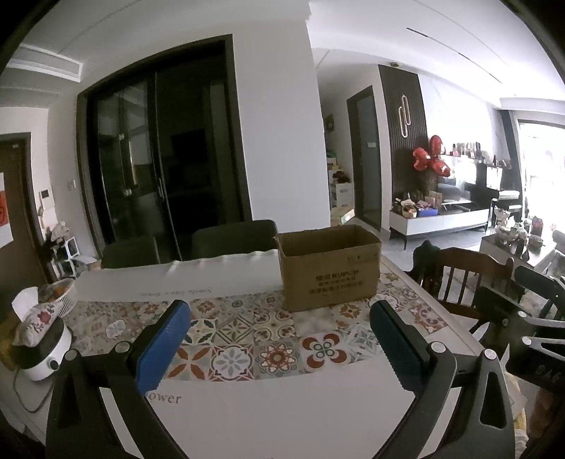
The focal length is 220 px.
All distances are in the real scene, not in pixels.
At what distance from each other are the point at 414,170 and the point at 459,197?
1079 mm

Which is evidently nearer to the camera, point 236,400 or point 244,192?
point 236,400

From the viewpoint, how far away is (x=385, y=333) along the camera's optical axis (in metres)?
0.087

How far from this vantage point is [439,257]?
22.15 inches

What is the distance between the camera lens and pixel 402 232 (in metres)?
2.264

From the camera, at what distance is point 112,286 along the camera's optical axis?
0.679 m

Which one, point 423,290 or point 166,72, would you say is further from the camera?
point 166,72

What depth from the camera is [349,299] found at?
19.87 inches

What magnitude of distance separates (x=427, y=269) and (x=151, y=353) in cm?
74.7

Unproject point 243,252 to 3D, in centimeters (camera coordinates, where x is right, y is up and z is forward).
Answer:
(-15.0, -5.2, 88.8)

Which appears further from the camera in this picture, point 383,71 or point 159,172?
point 383,71

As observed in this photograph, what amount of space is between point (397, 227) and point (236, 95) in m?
2.232

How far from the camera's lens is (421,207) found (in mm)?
2145

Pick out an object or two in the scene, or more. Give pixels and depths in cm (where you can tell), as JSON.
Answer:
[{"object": "white appliance", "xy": [42, 350]}, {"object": "floral tissue box", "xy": [35, 314]}, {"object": "white basket", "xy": [60, 293]}, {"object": "open brown cardboard box", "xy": [328, 268], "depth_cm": 46.2}, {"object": "patterned tablecloth", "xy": [240, 339], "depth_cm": 43.2}]

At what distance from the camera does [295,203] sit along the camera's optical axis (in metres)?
1.604

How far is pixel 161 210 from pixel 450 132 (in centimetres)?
378.4

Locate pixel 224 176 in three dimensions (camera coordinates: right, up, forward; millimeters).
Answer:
(-443, 506, 1639)

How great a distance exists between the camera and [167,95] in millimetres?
1316
